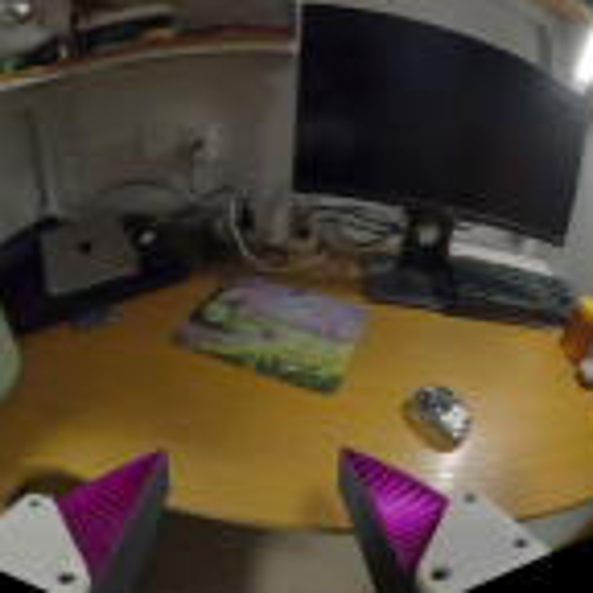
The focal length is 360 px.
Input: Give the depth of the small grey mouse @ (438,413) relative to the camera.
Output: 41.9 centimeters
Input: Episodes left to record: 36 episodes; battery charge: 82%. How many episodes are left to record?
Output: 36 episodes.
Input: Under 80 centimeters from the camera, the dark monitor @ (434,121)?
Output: yes
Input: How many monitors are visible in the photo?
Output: There is one monitor visible.
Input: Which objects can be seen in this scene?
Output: The scene contains a desk, a monitor, a keyboard, a mouse, a patterned mouse pad, a silver device with a dark logo, cables, a wall socket and a shelf.
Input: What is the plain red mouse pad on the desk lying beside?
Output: The mouse pad is not plain red; it bears a colourful printed landscape with flowers, and it lies near a computer mouse.
